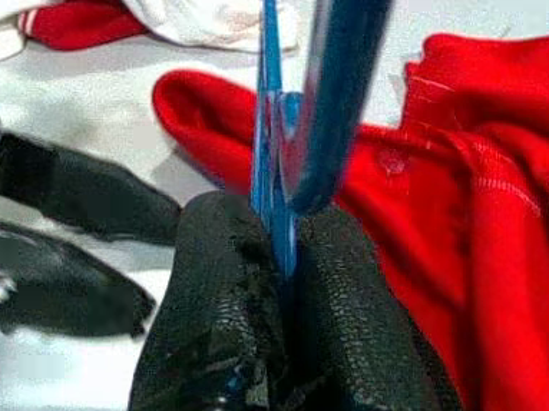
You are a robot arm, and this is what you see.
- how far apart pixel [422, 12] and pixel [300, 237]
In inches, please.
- Around 14.7 in
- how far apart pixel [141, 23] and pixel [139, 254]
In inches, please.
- Around 7.4 in
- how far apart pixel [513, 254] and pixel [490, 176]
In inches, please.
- Around 1.1 in
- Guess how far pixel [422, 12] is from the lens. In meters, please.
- Around 0.408 m
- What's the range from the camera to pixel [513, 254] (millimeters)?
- Around 177 mm
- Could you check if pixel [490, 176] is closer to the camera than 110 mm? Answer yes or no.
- No
